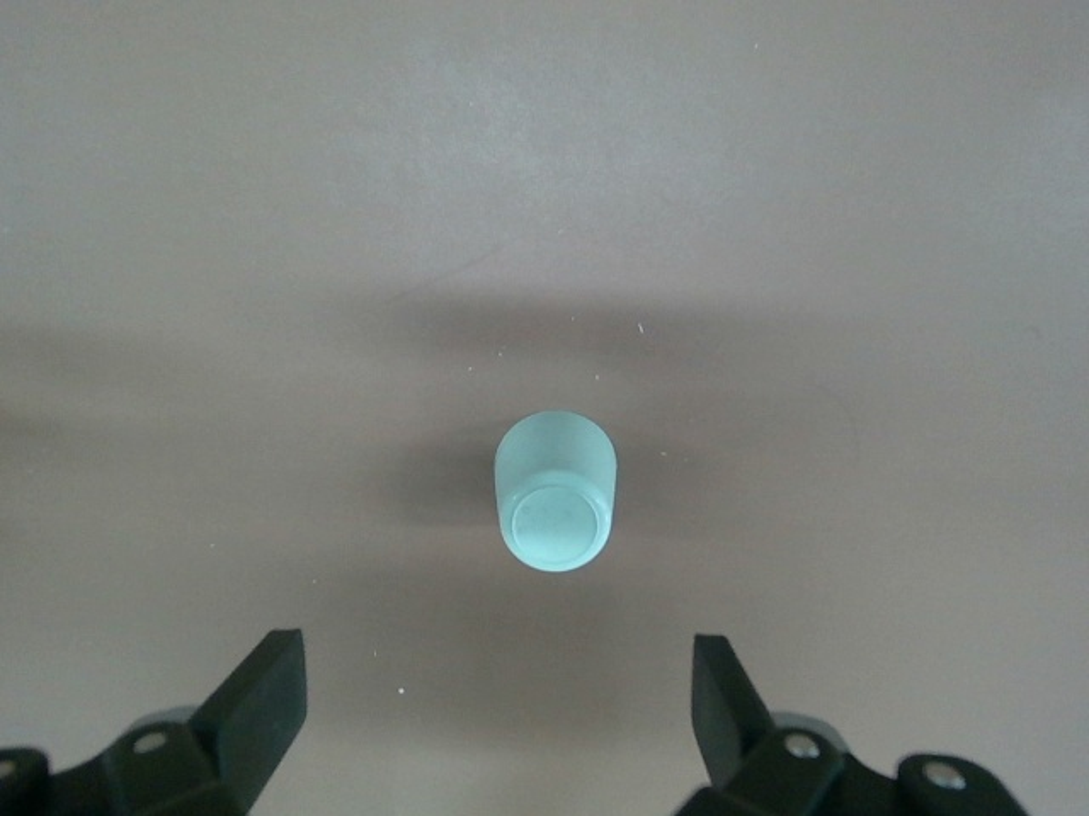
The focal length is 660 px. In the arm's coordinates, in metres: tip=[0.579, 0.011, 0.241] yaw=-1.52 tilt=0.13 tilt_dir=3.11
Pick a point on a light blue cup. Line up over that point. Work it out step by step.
Light blue cup: pixel (553, 459)
Where the gripper would land: (530, 413)
Gap right in the image ≈ 0.013 m
Gap up in the image ≈ -0.011 m
Image right, in the arm's axes = (cos(yaw), sin(yaw)) = (cos(-1.52), sin(-1.52)) = (0.051, -0.999)
Image up, in the arm's axes = (-sin(yaw), cos(yaw)) = (0.999, 0.051)
Move = gap right × image right + gap up × image up = 0.013 × (0.051, -0.999) + (-0.011) × (0.999, 0.051) = (-0.010, -0.014) m
Target = tip + move = (0.579, 0.011) + (-0.010, -0.014) = (0.569, -0.003) m
Length of the move = √((-0.010)² + (-0.014)²) = 0.017 m
Lined up before the move (within 0.02 m)? 0.017 < 0.02, so yes
